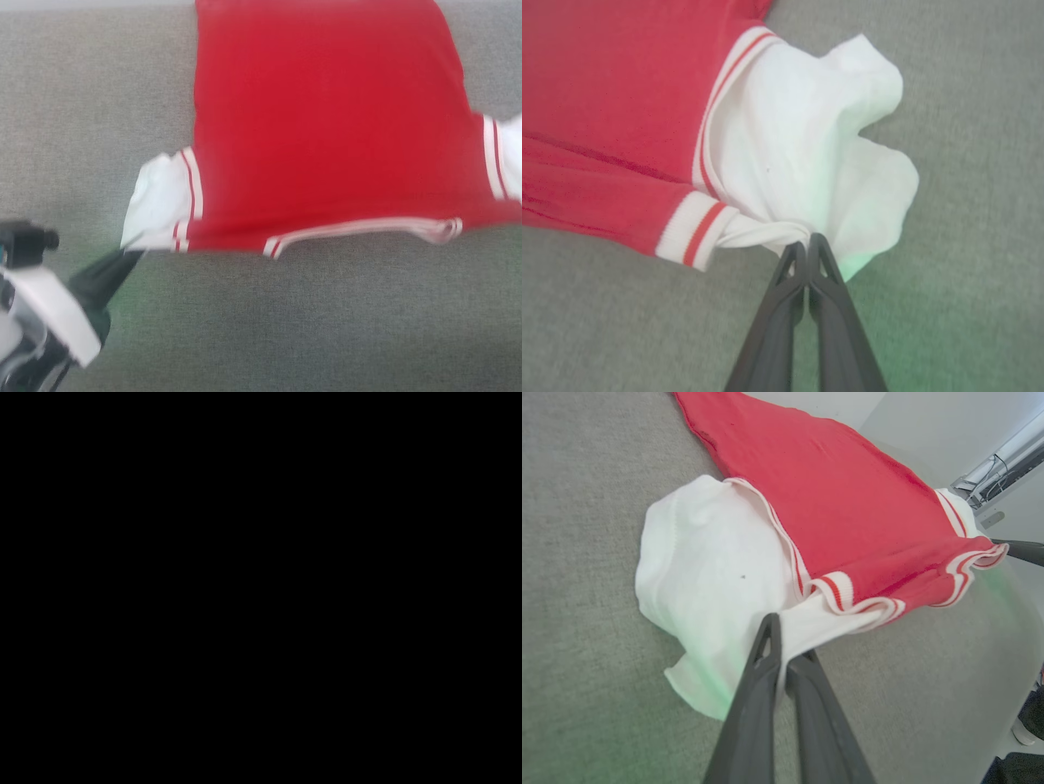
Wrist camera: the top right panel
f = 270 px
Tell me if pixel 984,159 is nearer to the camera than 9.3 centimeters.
no
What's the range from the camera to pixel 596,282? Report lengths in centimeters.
15.1 centimeters
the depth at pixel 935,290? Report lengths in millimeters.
138 millimeters
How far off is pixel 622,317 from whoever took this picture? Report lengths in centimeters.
14.5 centimeters
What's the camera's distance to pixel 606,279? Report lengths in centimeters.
15.1 centimeters
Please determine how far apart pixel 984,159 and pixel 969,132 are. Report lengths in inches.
0.8 inches
